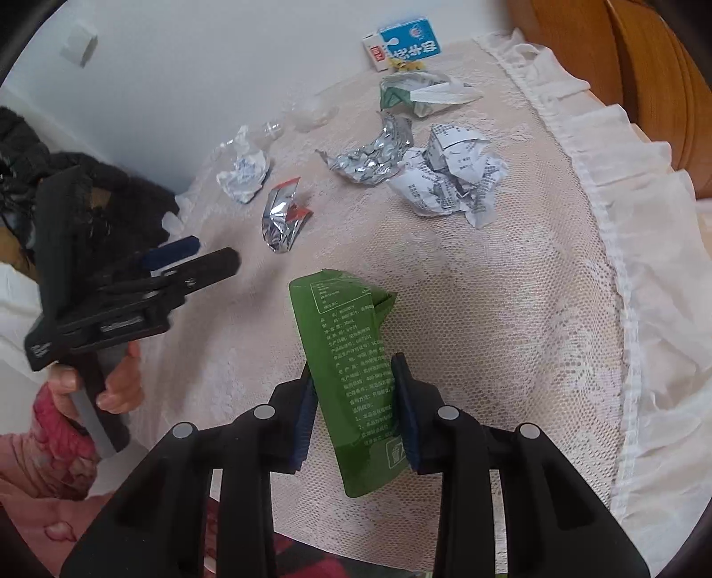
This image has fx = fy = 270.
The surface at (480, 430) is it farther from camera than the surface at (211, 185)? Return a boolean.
false

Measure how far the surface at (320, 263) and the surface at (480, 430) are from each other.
Estimated: 171 millimetres.

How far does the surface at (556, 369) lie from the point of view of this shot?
Maybe 105 millimetres.

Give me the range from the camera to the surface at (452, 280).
The surface at (452, 280) sits about 153 millimetres away.

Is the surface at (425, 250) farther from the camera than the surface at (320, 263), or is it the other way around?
the surface at (320, 263)

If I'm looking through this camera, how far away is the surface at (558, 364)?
Depth: 105 millimetres.

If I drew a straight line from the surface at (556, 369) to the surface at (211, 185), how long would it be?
Somewhere around 554 millimetres.

